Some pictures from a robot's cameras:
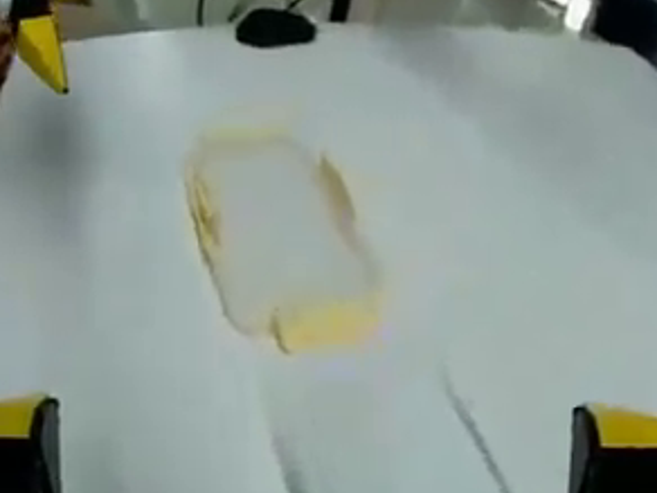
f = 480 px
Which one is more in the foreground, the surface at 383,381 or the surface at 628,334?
The surface at 383,381

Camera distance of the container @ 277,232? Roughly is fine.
Approximately 333 mm

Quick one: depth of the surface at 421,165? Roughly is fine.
Approximately 416 mm

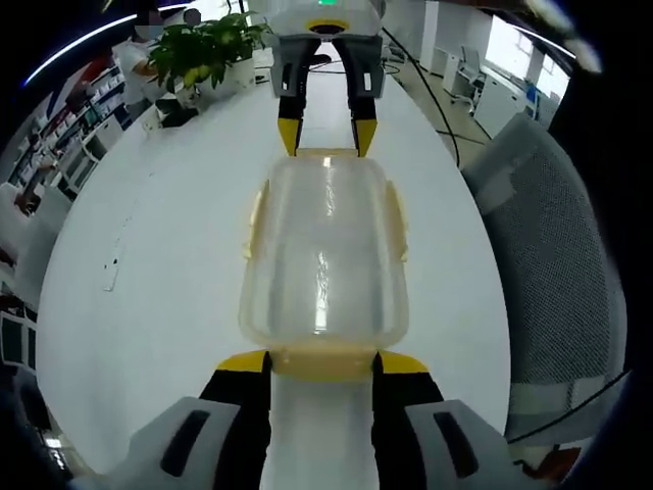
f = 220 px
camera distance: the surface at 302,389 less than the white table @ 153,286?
Yes

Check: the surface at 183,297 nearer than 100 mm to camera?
No

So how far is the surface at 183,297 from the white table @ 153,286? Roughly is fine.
Approximately 61 mm

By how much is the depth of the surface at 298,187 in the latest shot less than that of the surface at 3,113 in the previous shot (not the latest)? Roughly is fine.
182 mm

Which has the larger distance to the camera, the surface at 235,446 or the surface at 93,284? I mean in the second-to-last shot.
The surface at 93,284

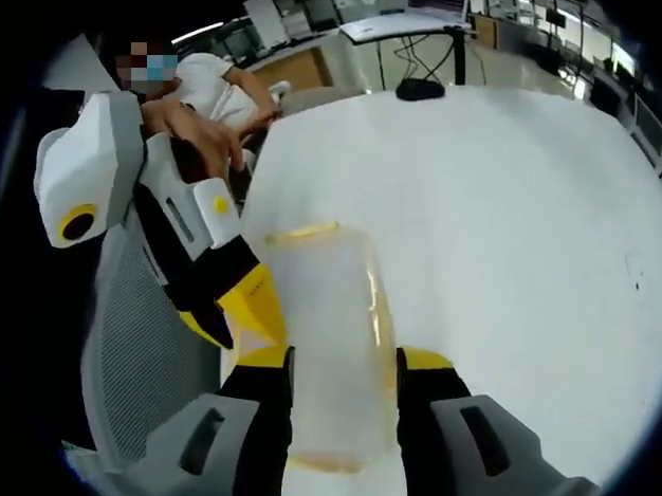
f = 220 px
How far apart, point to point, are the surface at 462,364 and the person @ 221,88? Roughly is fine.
Approximately 964 mm

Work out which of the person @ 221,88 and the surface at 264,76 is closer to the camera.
The person @ 221,88

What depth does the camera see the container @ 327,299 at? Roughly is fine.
Approximately 220 mm

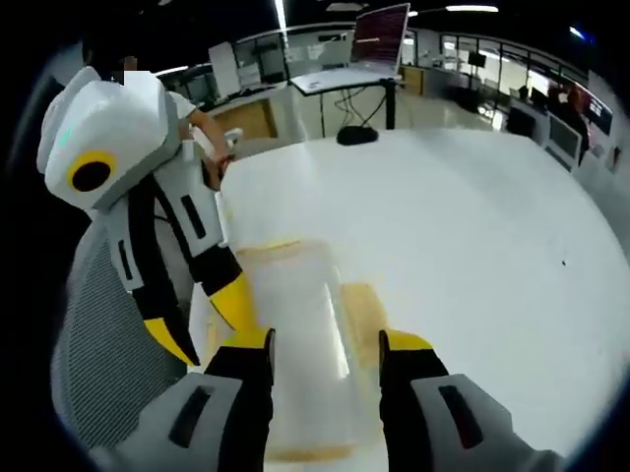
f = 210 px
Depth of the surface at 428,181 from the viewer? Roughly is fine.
Approximately 327 mm

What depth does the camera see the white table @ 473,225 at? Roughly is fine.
Approximately 251 mm

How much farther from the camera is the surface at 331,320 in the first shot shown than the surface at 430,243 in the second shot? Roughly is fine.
53 mm

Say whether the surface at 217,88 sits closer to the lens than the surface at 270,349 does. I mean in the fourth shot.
No

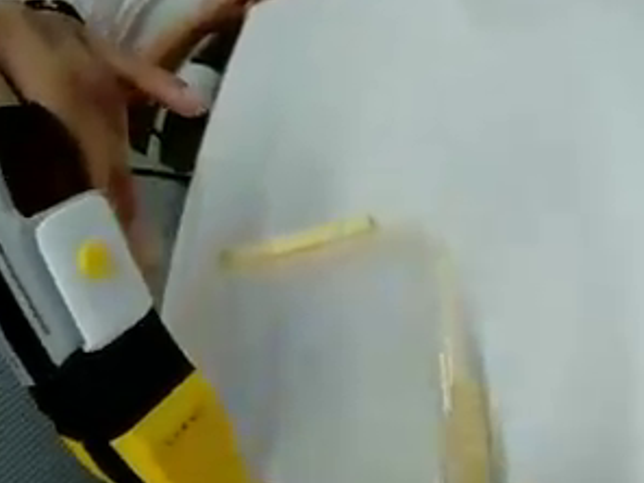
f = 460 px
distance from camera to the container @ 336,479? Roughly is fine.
Approximately 183 mm

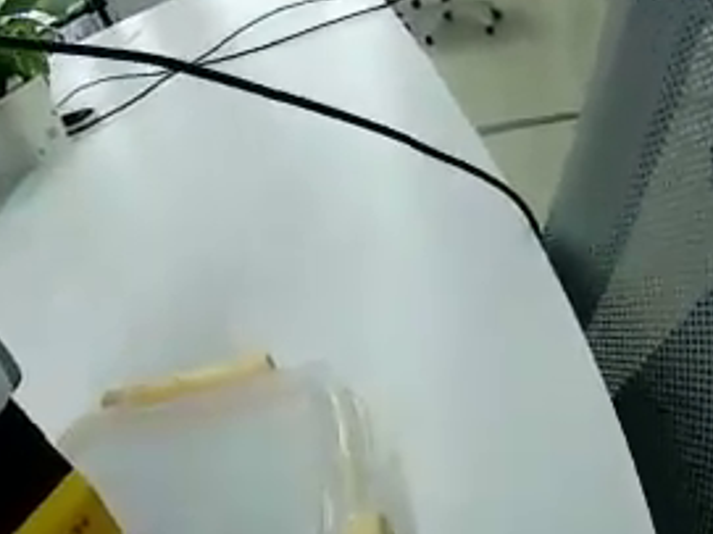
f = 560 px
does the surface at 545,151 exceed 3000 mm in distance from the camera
No

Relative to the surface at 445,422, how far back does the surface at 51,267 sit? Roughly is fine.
Approximately 195 mm

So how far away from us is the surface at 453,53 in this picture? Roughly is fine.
Approximately 2714 mm

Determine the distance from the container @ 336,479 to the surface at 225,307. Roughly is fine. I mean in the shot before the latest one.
Approximately 120 mm

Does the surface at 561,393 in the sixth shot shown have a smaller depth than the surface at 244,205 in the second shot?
Yes

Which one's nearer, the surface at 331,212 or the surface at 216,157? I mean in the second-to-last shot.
The surface at 331,212

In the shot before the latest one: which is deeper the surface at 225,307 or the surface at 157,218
The surface at 157,218

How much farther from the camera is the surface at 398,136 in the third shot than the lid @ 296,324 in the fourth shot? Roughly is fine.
92 mm

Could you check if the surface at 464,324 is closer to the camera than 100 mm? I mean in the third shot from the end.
No

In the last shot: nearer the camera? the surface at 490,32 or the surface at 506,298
The surface at 506,298

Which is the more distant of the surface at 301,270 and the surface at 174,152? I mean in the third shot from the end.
The surface at 301,270

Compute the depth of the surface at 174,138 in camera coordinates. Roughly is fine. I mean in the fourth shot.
Approximately 79 mm

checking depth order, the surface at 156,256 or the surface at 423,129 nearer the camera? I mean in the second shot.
The surface at 156,256

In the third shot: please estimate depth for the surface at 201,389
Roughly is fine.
Approximately 216 mm

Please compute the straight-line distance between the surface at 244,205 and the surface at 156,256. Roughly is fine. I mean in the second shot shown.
Approximately 152 mm

